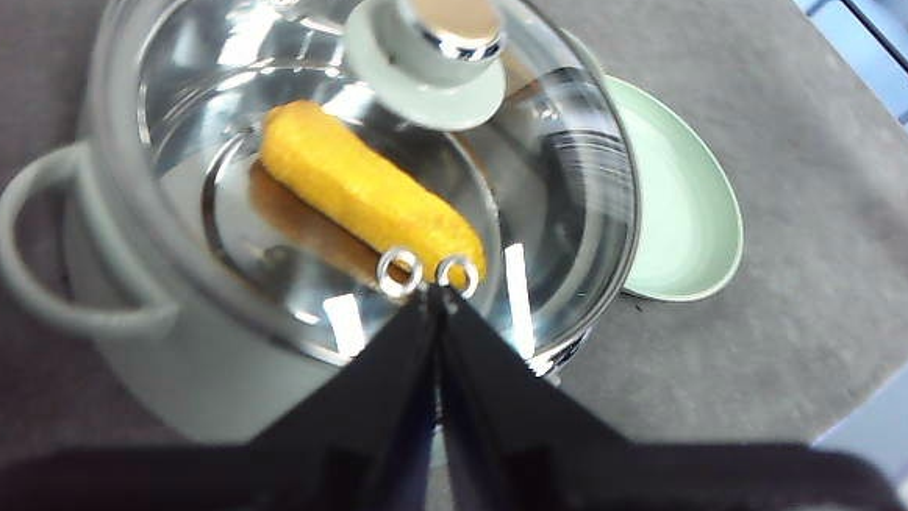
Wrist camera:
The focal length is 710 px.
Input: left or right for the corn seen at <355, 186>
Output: left
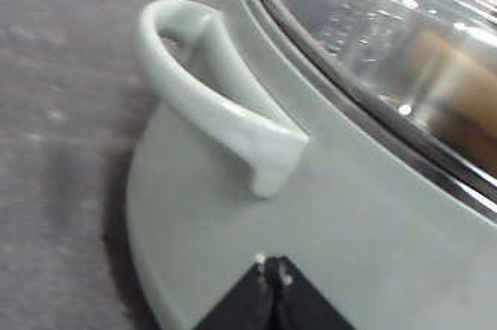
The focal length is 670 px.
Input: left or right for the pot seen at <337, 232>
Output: right
